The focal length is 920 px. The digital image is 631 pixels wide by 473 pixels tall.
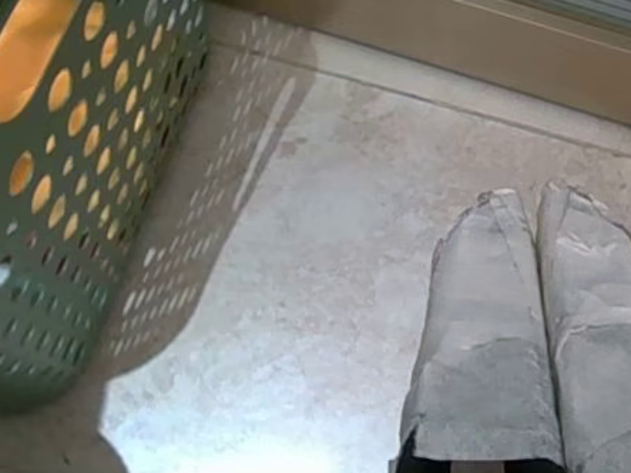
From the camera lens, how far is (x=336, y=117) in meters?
0.721

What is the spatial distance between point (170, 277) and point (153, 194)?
0.065 metres

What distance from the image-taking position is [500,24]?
2.014ft

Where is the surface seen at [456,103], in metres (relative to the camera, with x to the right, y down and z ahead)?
(0.112, -0.104, 0.711)

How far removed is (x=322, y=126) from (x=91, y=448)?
0.285 m

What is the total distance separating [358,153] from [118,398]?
24.7cm

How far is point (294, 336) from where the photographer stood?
0.676 metres

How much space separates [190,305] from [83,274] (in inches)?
4.47

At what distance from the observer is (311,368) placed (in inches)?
26.34

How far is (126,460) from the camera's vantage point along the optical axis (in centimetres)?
65.7

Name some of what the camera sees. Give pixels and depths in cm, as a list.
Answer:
- basket (10, 307): 50.2 cm

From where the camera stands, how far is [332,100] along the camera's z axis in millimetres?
725

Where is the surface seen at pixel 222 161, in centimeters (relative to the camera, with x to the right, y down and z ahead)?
(-6.5, -5.6, 71.5)

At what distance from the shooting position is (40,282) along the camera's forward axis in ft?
1.741

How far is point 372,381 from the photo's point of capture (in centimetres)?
66.3
